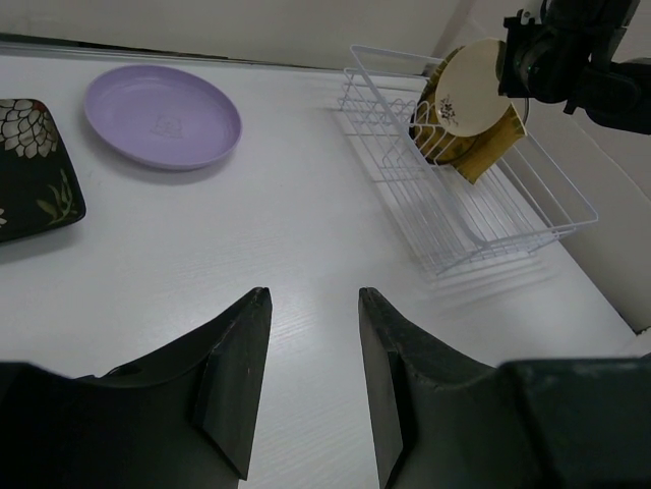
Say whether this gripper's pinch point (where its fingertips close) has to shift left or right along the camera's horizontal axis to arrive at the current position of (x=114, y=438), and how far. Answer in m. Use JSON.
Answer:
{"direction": "left", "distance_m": 0.021}

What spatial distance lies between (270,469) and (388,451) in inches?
12.82

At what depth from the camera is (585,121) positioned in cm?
73.7

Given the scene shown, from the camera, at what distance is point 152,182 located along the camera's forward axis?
0.487m

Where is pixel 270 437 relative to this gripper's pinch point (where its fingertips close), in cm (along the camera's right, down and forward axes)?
(-4.9, 16.0, 22.4)

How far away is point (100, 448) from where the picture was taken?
46 mm

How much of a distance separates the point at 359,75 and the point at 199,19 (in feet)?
1.117

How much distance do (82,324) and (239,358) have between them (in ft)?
1.128

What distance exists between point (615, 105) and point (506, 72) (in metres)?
0.154

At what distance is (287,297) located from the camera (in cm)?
46.7

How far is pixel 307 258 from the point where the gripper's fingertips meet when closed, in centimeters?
36.3

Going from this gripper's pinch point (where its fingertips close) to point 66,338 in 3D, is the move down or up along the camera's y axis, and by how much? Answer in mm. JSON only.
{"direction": "down", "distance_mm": 64}

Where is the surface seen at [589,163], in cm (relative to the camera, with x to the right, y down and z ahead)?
(49.3, -16.4, 74.5)

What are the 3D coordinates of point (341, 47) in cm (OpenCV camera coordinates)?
(2.6, -41.5, 81.1)

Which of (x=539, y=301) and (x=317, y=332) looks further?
(x=539, y=301)

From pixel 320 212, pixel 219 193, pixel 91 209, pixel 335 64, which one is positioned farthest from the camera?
pixel 335 64

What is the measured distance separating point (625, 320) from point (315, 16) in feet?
2.643

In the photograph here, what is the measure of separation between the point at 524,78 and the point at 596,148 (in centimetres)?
42.7

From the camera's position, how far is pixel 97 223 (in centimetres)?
43.0

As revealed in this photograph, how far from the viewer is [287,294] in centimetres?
47.0

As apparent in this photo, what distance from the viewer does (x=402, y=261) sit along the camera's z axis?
1.880ft

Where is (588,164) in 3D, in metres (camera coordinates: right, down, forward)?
(0.493, -0.162, 0.746)

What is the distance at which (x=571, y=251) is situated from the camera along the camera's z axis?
0.792 meters

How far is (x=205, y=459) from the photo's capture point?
73 millimetres

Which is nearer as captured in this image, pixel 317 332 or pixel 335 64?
pixel 317 332

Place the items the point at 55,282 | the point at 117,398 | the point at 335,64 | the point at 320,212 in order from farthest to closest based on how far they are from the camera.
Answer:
the point at 335,64 → the point at 320,212 → the point at 55,282 → the point at 117,398

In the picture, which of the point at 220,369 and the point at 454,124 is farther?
the point at 454,124
